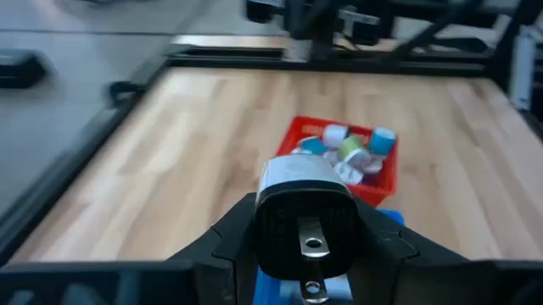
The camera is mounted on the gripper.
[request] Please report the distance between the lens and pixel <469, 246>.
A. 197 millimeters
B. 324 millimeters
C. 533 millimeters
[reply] B
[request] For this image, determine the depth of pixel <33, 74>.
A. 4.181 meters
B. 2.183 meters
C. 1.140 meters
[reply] B
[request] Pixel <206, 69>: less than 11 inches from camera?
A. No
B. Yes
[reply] A
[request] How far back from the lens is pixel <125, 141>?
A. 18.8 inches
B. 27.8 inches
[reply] A
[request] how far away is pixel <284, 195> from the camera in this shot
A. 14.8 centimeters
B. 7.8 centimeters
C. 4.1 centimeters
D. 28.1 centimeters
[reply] B
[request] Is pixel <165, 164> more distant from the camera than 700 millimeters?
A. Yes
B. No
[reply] B
